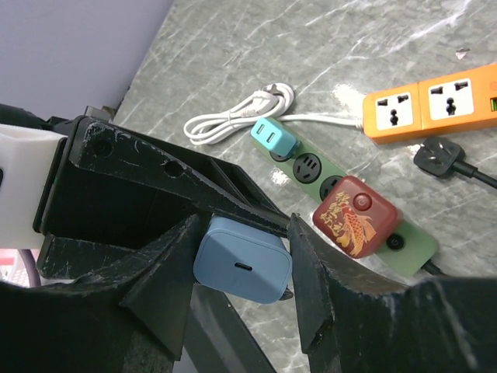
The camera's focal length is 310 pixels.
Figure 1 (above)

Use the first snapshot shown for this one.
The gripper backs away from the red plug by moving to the left.
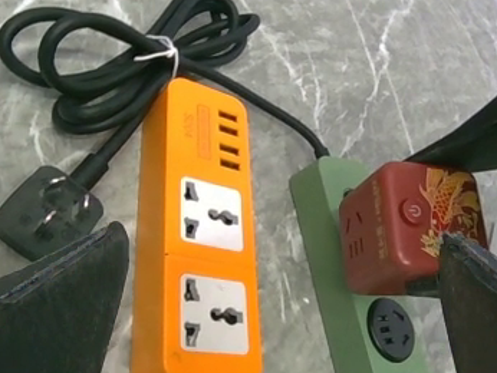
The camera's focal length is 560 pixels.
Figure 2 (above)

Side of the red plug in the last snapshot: right.
